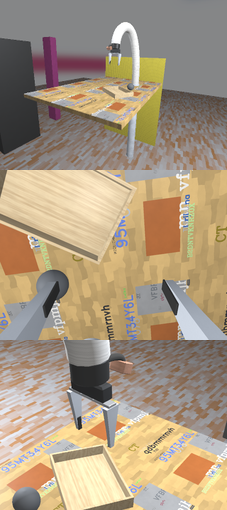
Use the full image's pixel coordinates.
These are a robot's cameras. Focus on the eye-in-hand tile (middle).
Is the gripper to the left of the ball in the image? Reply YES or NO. NO.
